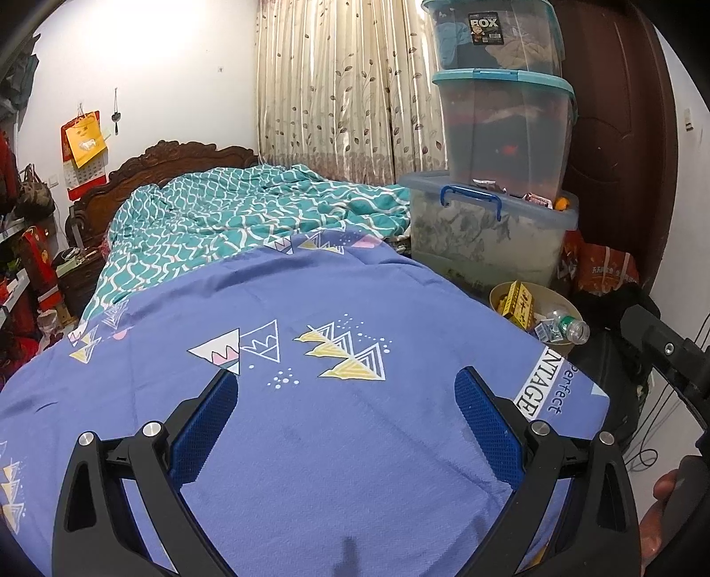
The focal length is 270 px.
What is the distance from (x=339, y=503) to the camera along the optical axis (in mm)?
187

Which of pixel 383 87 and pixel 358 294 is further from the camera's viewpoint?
pixel 383 87

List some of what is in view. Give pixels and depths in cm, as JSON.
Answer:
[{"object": "bed", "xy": [311, 311], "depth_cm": 45.0}]

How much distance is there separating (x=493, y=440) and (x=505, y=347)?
32.2 centimetres

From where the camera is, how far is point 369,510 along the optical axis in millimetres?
180

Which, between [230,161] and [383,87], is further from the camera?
[230,161]

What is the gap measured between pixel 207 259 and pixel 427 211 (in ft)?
2.058

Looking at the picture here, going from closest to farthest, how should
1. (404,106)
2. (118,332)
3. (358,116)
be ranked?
(118,332)
(404,106)
(358,116)

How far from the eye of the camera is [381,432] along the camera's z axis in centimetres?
25.2

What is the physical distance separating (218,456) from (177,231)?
121.5 cm

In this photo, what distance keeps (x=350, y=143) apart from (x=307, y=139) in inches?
16.35

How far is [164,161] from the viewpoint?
165.2 centimetres

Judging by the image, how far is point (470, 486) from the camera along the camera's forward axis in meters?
0.188

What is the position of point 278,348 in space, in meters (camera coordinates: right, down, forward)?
(-0.099, 0.071, 0.371)

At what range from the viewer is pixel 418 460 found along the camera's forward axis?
22.0 centimetres

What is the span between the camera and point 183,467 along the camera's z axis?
0.193ft

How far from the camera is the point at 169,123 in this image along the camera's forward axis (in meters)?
1.561

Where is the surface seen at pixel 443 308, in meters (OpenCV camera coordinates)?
(0.158, 0.017, 0.431)
